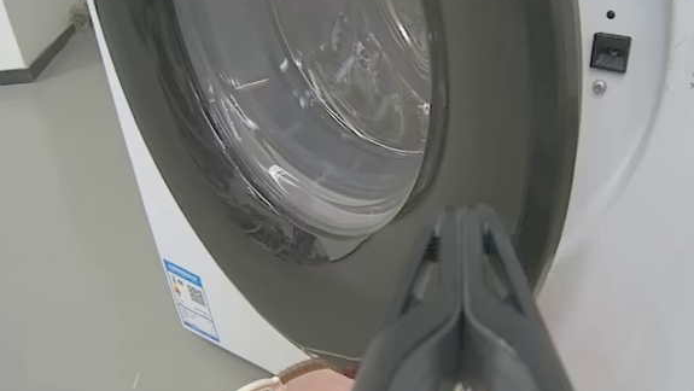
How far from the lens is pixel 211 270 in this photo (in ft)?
2.343

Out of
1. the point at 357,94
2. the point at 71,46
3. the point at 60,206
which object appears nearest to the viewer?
the point at 357,94

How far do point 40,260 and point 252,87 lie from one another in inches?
27.81

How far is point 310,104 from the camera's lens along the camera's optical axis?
0.527 m

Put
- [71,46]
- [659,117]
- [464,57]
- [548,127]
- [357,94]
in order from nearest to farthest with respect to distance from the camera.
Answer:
[548,127] < [464,57] < [659,117] < [357,94] < [71,46]

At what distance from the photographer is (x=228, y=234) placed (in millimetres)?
561

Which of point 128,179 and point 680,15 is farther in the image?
point 128,179

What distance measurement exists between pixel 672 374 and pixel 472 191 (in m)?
0.233

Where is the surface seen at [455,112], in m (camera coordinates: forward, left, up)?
(0.283, -0.052, 0.040)

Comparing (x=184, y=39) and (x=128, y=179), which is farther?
(x=128, y=179)

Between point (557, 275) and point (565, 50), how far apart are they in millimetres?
242

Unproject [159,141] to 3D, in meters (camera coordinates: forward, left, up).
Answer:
(0.587, 0.174, 0.051)

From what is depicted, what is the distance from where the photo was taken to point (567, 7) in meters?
0.209

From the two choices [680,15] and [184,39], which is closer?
[680,15]

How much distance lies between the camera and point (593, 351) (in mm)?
425

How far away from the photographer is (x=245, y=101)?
0.542 meters

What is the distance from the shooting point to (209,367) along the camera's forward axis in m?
0.811

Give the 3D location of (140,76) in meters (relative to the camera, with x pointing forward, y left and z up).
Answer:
(0.565, 0.185, 0.108)

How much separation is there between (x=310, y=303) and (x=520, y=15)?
1.089 feet

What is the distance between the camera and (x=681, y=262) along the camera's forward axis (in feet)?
1.142

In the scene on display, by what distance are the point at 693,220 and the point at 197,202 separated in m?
0.426

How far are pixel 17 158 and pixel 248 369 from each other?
36.61 inches

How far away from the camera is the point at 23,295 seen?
991 mm
